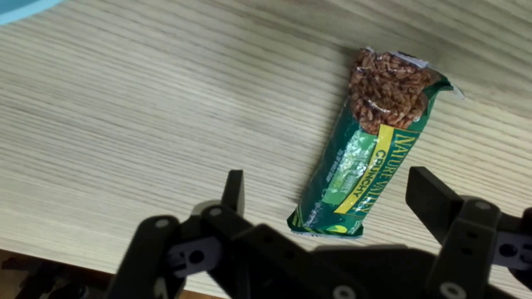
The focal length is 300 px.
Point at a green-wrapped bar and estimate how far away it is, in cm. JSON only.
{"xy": [362, 159], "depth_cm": 16.8}
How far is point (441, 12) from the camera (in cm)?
15.0
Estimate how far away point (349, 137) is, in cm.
16.5
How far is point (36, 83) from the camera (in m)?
0.179
